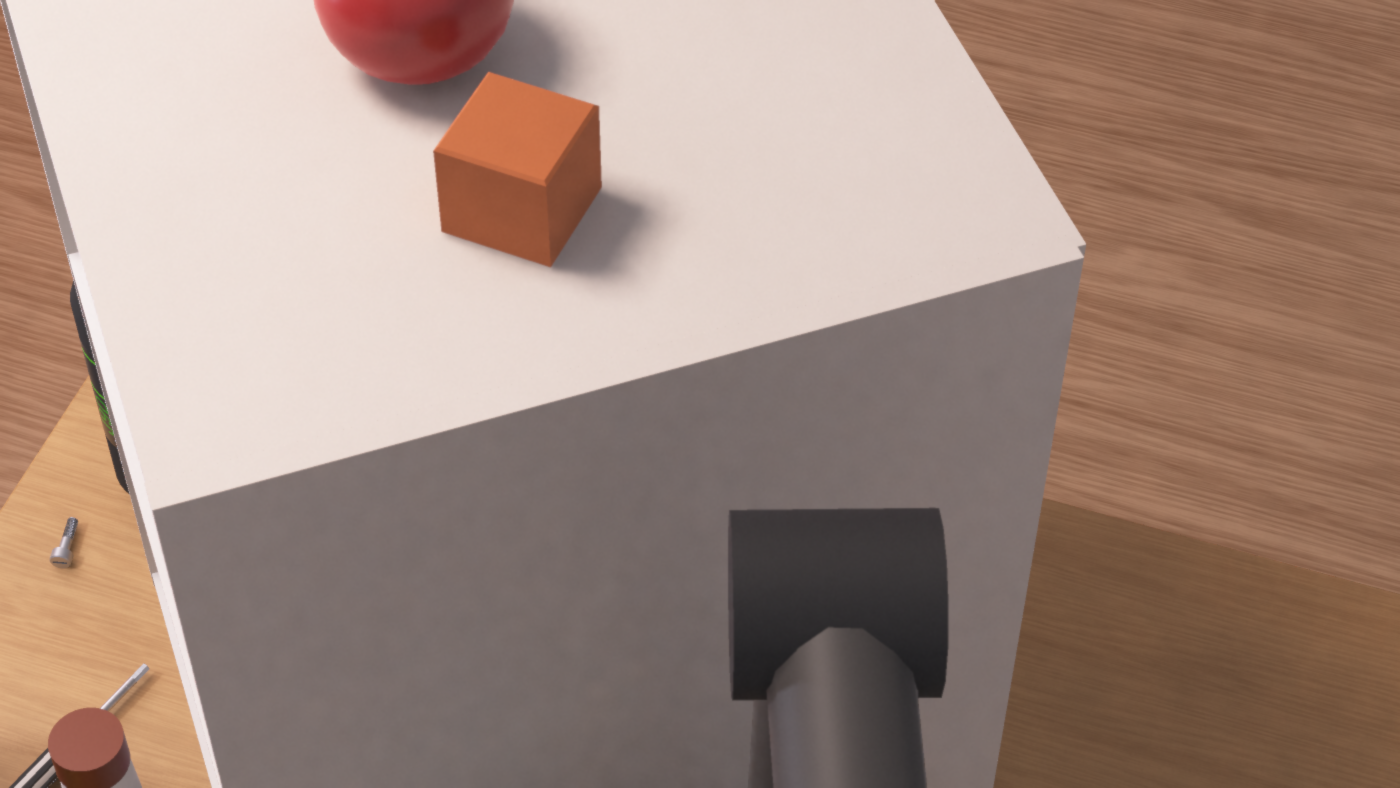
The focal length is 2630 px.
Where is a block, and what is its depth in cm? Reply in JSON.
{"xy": [518, 168], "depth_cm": 82.5}
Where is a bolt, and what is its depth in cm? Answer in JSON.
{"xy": [63, 551], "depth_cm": 138.3}
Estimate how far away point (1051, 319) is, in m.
0.88
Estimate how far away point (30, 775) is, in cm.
129.2
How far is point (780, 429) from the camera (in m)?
0.87
